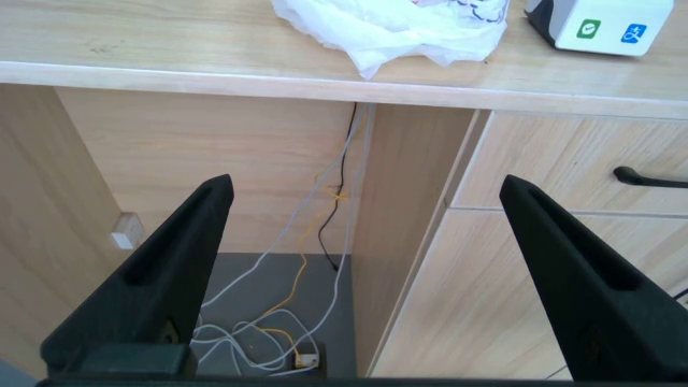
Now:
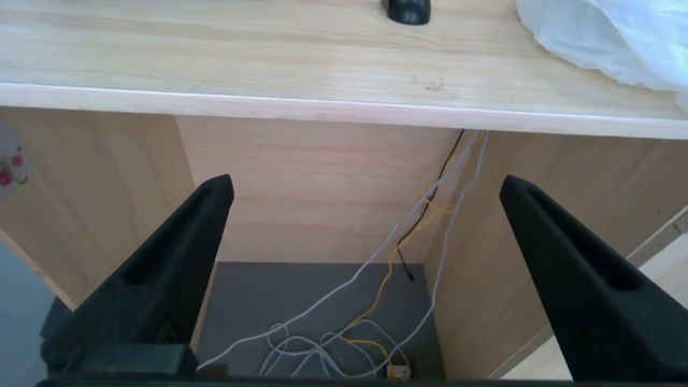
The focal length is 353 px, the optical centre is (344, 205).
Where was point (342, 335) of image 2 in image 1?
[255, 324]
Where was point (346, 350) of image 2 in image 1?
[258, 339]
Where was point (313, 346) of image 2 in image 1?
[223, 335]
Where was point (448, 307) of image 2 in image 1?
[358, 298]
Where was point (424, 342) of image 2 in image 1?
[338, 331]
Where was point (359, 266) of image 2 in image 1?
[286, 256]
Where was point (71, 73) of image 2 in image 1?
out of view
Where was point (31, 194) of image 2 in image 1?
out of view
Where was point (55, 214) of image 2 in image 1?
out of view
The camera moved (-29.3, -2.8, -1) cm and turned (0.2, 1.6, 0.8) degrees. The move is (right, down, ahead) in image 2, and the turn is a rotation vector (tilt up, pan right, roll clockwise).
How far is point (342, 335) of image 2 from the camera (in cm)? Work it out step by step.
In image 1: (255, 324)
Lens distortion: small
Without the rotation = (255, 324) rotated by (-0.2, -1.6, -0.8) degrees = (246, 328)
Parallax in x = 246 − 342 = -96 px
Pixels from centre = 246 − 344 = -98 px
Depth = (focal length × move right − pixels from centre × move ahead) ÷ parallax = (353 × (-29.3) − (-98) × (-1)) ÷ (-96) = (-10342.9 − 98) ÷ (-96) = -10440.9 ÷ (-96) = 108.8 cm
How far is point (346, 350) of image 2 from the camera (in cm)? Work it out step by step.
In image 1: (258, 339)
Lens distortion: small
Without the rotation = (258, 339) rotated by (-0.2, -1.6, -0.8) degrees = (249, 343)
Parallax in x = 249 − 346 = -97 px
Pixels from centre = 249 − 344 = -95 px
Depth = (focal length × move right − pixels from centre × move ahead) ÷ parallax = (353 × (-29.3) − (-95) × (-1)) ÷ (-97) = (-10342.9 − 95) ÷ (-97) = -10437.9 ÷ (-97) = 107.6 cm
